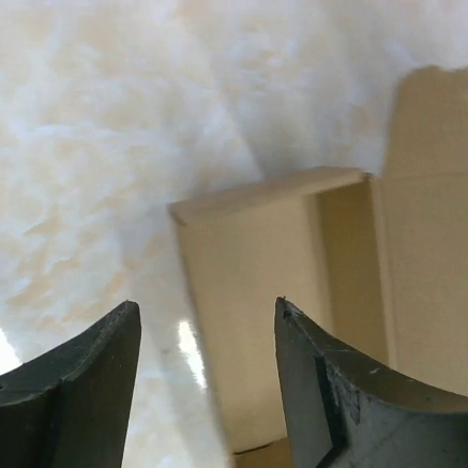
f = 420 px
The box @ [253, 289]: nearer than 250 millimeters to the end effector's fingertips?
(A) No
(B) Yes
B
